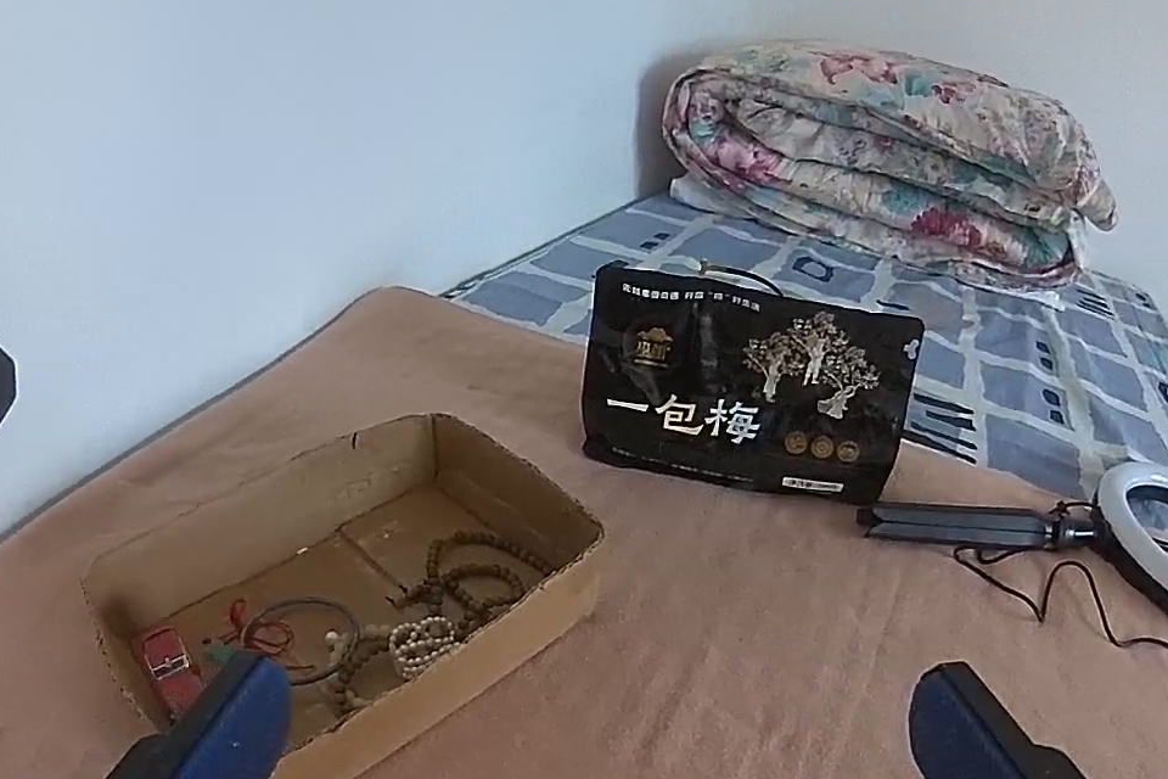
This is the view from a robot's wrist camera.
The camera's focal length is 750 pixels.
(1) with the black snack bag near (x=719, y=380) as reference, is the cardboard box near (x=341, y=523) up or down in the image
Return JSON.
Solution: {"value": "down"}
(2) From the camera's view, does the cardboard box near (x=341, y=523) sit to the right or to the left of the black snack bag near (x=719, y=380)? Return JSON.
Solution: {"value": "left"}
